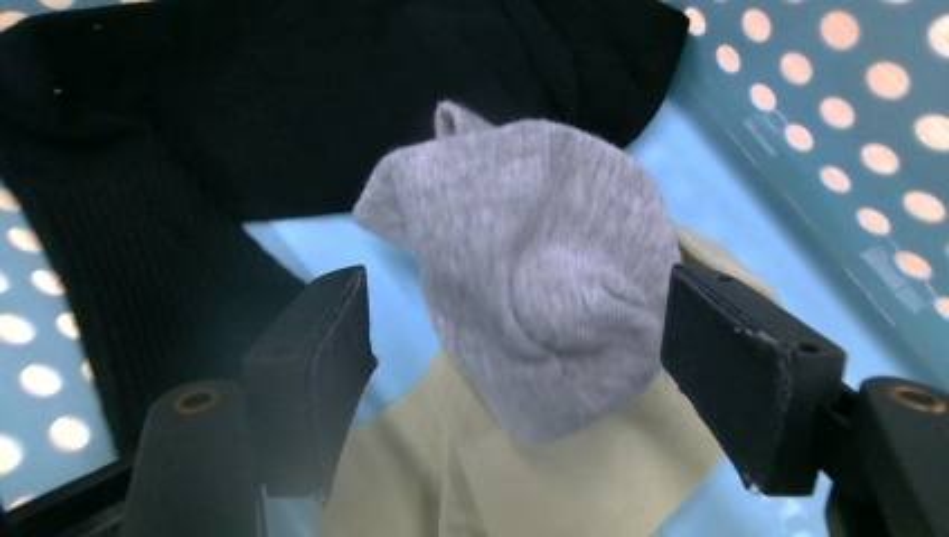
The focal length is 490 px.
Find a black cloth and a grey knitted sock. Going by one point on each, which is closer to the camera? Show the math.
Black cloth: at (207, 115), depth ~ 16.5 cm
Grey knitted sock: at (522, 206), depth ~ 11.1 cm
Depths: 11.1 < 16.5
Closer to the camera: grey knitted sock
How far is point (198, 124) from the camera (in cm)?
16.5
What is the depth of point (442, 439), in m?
0.150
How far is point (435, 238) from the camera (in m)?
0.111
